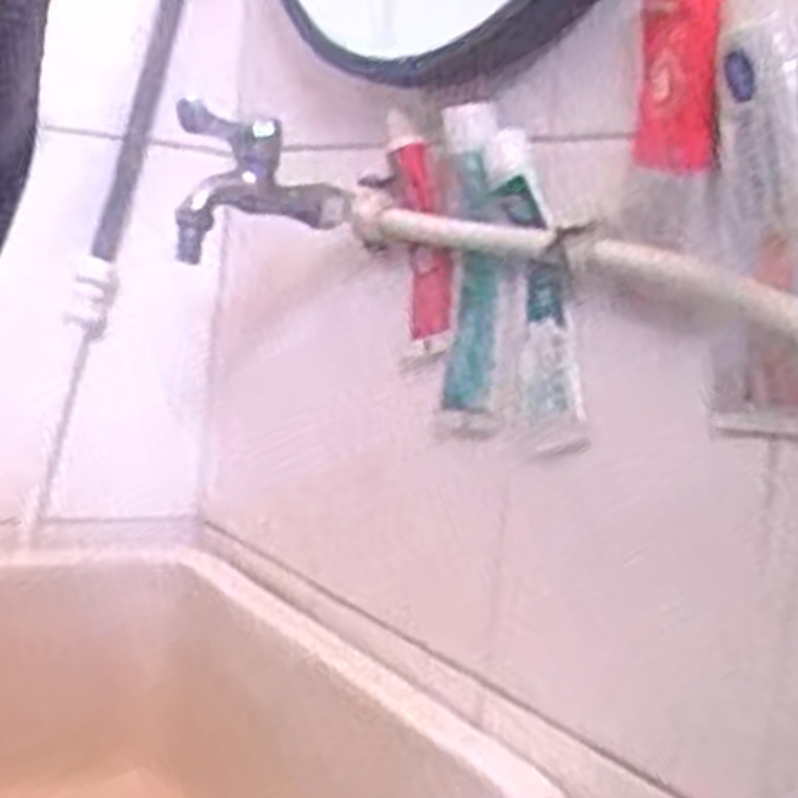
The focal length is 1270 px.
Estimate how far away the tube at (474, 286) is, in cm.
71.5
